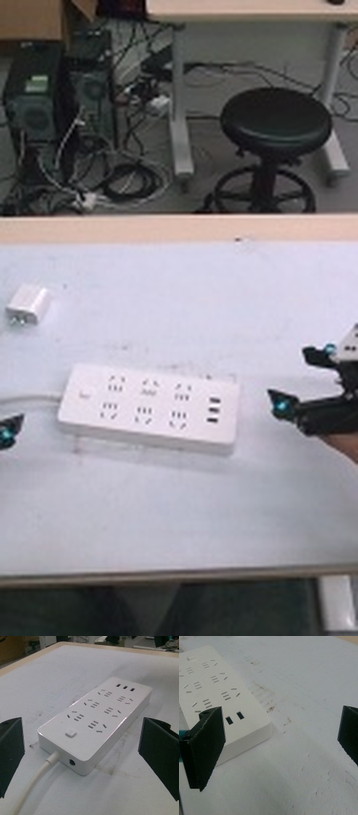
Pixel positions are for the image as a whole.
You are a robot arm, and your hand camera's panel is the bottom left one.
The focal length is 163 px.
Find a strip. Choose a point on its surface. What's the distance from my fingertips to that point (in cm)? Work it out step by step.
Where the fingertips would meet: pixel (81, 736), depth: about 11.4 cm
Strip: pixel (98, 721), depth: about 23.2 cm
Forward = object depth - fingertip depth = 23.2 - 11.4 = 11.8 cm
Right of the fingertips: about 3.4 cm
Down from the fingertips: about -1.3 cm
Straight-line distance = sqrt(forward^2 + right^2 + down^2) = sqrt(11.8^2 + 3.4^2 + (-1.3)^2) = 12.3 cm
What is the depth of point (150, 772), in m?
0.199
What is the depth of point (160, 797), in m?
0.175
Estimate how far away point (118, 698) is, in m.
0.276
